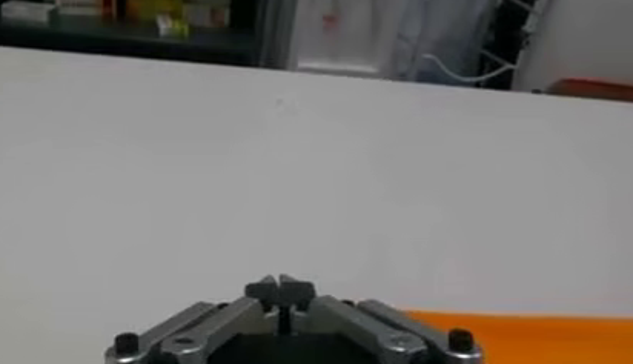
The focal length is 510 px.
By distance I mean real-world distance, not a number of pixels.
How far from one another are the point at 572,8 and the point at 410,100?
1.734m

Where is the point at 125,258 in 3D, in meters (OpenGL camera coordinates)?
(-0.097, -0.039, -0.245)

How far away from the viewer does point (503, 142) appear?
433mm

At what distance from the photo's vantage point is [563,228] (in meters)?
0.344

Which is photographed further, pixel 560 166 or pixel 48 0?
pixel 48 0

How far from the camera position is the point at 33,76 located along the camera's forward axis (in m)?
0.376

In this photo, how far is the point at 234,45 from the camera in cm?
143.2

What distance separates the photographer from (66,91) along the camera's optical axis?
1.201ft

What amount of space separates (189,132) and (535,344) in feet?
0.801

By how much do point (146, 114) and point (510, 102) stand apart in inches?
13.48

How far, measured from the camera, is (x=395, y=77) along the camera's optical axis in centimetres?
170.3

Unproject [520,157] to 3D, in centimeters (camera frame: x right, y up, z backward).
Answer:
(15.6, 2.0, -41.5)

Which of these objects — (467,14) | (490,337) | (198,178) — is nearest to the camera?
(490,337)

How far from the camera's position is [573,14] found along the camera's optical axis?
190.7cm

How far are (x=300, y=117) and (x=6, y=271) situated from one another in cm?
24.0

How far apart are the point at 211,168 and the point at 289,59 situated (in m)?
1.110

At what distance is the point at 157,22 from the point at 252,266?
1.308m

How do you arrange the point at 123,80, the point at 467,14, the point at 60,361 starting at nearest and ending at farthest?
the point at 60,361, the point at 123,80, the point at 467,14

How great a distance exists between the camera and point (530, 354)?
24.8cm

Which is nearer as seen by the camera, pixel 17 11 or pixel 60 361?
pixel 60 361

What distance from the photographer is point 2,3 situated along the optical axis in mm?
1337

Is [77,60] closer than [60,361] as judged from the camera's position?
No

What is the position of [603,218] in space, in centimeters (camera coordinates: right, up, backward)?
(18.9, -2.4, -36.3)
